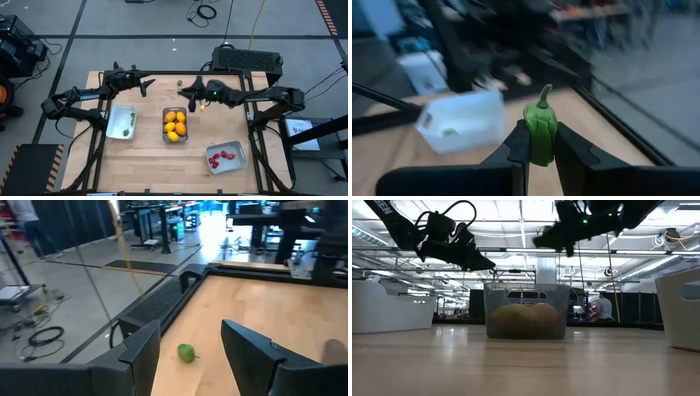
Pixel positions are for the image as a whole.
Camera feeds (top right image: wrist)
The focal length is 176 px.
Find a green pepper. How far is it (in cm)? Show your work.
Position in the image: (541, 132)
Opposite edges: (528, 128), (557, 123)
Apparent size = √((557 − 528)² + (128 − 123)²) = 29 px
Real size ≈ 1.6 cm
Depth = focal length × real size ÷ apparent size = 176 × 1.6 ÷ 29 = 9.7 cm
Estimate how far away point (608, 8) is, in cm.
313.7
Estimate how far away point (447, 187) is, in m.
0.035
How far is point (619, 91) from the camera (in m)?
2.185
